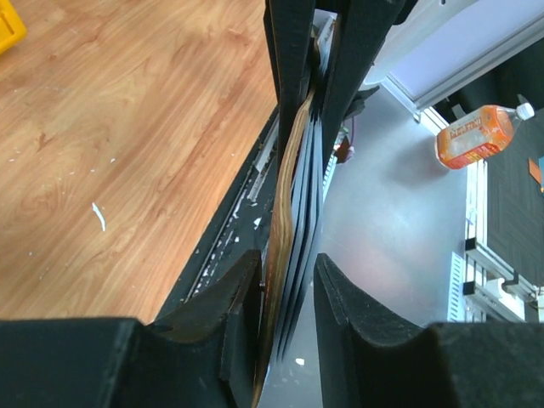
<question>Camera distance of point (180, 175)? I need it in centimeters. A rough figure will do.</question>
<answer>roughly 48 cm</answer>
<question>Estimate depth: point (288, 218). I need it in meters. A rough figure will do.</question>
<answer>roughly 0.11 m</answer>
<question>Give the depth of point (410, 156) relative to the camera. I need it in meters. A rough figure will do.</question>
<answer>roughly 0.79 m</answer>
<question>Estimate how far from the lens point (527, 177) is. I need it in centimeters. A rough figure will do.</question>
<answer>roughly 327 cm</answer>
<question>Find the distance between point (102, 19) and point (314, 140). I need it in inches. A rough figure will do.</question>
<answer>roughly 20 in</answer>
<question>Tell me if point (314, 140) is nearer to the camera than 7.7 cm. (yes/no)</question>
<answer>no</answer>
